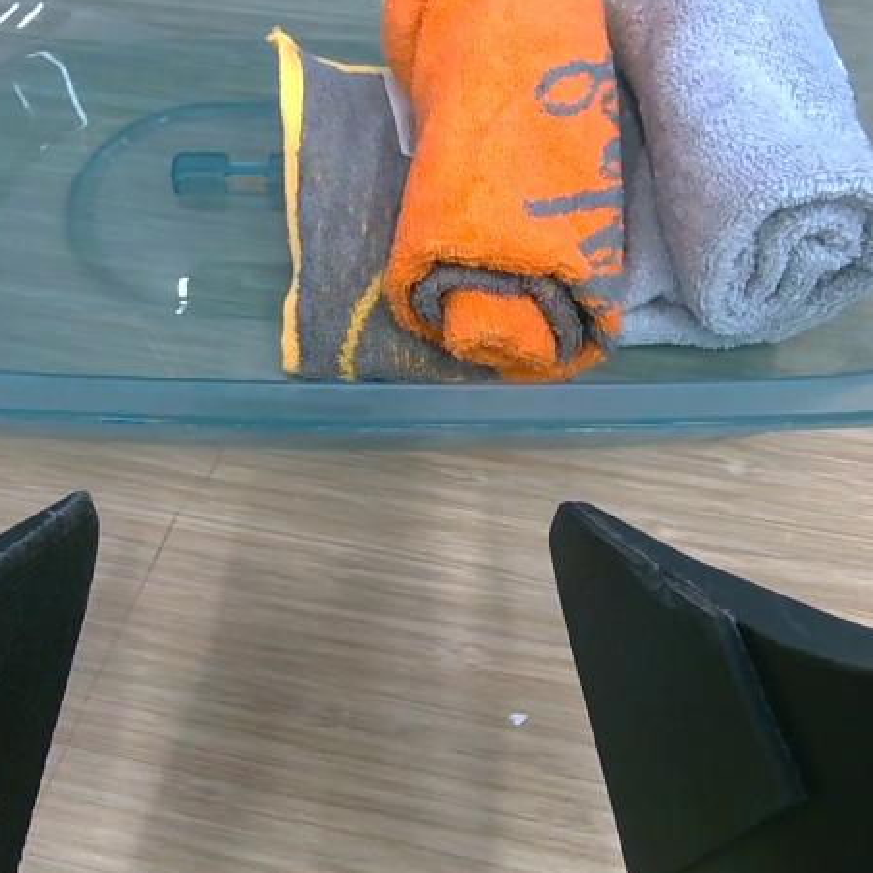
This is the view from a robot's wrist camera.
I want to know how far the orange towel at pixel x=505, y=268 is from the camera.
0.179 metres
For alignment with the white barcode label at pixel x=397, y=105, would you move the gripper left or right?
Right
Test item: indicate whether the orange towel at pixel x=505, y=268 is located left or right of the gripper.
Right
Along the direction of approach, how far does the grey towel at pixel x=769, y=216 lie ahead of the tips?
0.079 metres
Question for the scene: gripper goes 0.3 metres ahead in its facing direction — is the white barcode label at pixel x=397, y=105 still beyond it? Reply YES or NO.
NO
Would the gripper have to move left or right to meet the grey towel at pixel x=769, y=216?
Right
